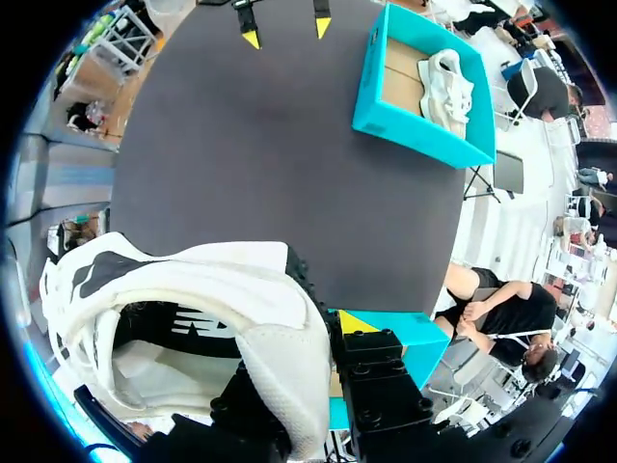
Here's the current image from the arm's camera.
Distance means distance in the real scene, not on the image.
Kindly provide the distance between the spot at 337,253 and the spot at 476,115. I get 48.9 cm.
In this picture, how far from the camera is the spot at 473,158? The camera is 32.4 cm from the spot at 473,158.
How far away does the spot at 315,253 sit from the point where this was shot? Somewhere near 42.6 cm.
please estimate depth for the spot at 401,289 I'd estimate 46.7 cm.
Looking at this photo, what's the depth of the spot at 336,285? I'd estimate 44.4 cm.
please estimate depth for the spot at 476,115 The camera is 31.7 cm from the spot at 476,115.
distance from camera to the spot at 337,253? About 43.2 cm.
